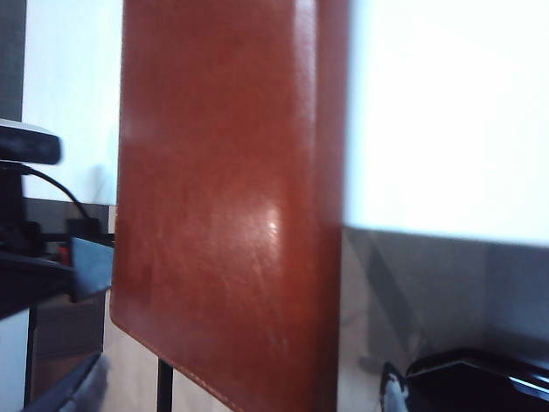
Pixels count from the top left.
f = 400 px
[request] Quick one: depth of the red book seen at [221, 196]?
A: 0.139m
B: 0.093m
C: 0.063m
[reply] A
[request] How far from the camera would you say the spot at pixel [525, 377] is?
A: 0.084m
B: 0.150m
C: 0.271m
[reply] A
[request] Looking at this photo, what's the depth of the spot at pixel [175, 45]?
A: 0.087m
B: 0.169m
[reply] B
